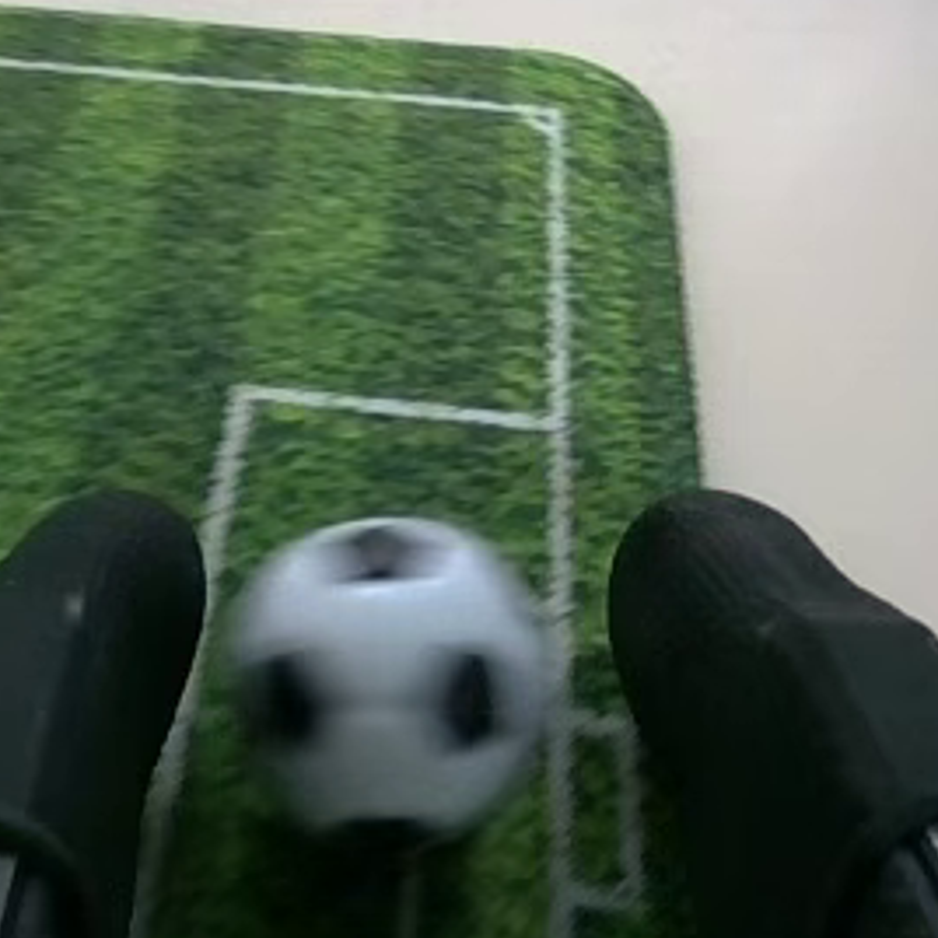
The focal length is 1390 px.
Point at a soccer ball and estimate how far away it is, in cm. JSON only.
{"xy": [386, 645], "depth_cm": 9.0}
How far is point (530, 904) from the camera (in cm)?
10.2
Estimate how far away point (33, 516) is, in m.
0.126
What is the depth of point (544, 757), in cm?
10.7
